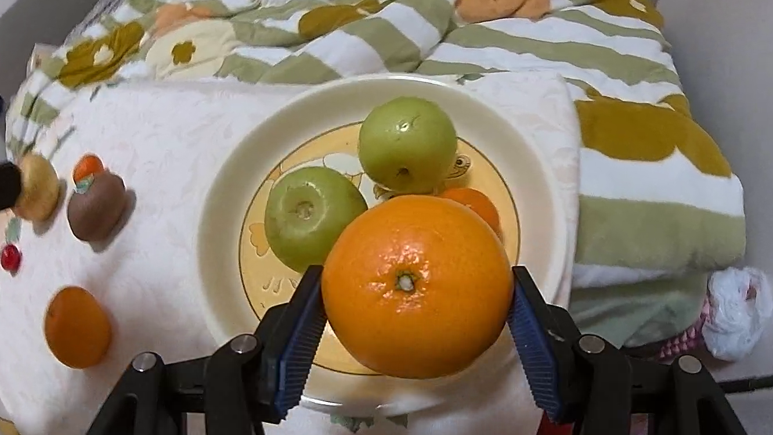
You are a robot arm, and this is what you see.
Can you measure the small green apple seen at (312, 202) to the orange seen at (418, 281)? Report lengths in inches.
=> 3.3 inches
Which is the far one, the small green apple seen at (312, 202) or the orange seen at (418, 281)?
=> The small green apple
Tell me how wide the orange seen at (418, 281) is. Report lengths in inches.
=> 2.1 inches
